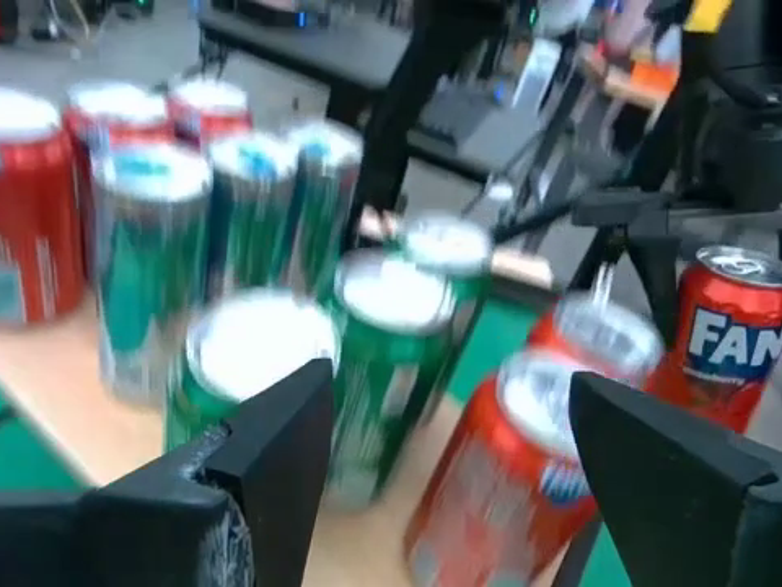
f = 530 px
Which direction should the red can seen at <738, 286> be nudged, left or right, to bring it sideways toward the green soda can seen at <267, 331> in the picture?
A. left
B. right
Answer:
A.
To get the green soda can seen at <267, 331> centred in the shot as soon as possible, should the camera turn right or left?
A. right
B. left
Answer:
B.
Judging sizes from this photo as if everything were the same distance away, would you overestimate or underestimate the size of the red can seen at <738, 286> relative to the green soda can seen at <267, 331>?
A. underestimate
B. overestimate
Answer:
A.
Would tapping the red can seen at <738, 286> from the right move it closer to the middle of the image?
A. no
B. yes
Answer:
B.
